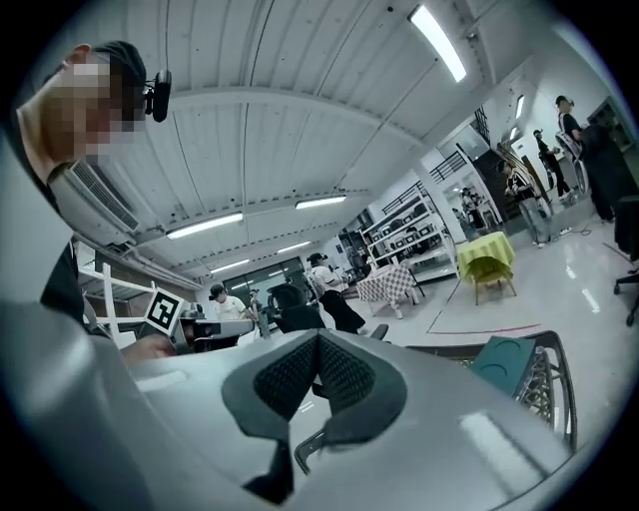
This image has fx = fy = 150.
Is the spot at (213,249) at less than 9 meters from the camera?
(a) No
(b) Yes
b

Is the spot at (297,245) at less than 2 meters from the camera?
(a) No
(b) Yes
a

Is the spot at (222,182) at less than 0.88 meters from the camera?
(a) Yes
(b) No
b

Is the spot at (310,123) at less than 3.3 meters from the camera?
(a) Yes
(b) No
a

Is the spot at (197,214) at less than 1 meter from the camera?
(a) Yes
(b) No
b

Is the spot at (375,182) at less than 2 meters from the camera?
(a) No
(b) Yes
a

